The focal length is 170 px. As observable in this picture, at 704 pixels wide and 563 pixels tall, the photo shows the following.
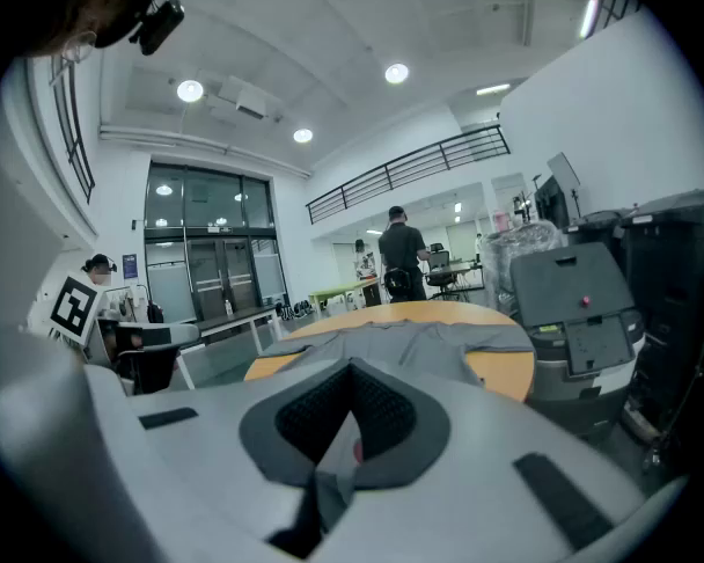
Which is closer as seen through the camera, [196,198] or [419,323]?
[419,323]

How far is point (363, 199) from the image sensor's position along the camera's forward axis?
4766mm

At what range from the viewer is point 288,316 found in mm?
4733

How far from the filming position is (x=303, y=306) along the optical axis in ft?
16.274

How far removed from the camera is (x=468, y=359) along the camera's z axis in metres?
0.385

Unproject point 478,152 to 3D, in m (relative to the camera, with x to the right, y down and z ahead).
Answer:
(2.893, -2.899, 2.863)

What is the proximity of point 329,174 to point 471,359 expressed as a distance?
6248 mm

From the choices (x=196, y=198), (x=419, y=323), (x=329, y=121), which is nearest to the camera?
(x=419, y=323)

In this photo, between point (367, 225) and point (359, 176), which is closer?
point (359, 176)

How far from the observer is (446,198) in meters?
3.928

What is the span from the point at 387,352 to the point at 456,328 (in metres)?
0.263

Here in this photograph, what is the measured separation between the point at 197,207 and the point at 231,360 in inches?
149.04

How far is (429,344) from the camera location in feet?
1.641

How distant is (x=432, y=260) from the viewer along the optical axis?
3525 mm

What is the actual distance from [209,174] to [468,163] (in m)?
6.524

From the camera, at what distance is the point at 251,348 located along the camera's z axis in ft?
9.192

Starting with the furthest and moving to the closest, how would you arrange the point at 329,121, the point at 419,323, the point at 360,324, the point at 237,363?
1. the point at 329,121
2. the point at 237,363
3. the point at 360,324
4. the point at 419,323

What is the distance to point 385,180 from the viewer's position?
4251 mm

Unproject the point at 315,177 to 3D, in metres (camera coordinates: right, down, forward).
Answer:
(-1.303, -3.700, 5.591)

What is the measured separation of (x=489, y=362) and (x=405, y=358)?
0.215 metres

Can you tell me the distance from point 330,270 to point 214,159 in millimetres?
5123

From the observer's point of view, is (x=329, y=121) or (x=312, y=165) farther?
(x=312, y=165)

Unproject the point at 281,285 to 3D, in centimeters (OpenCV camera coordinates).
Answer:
(-216.6, 13.3, 518.1)
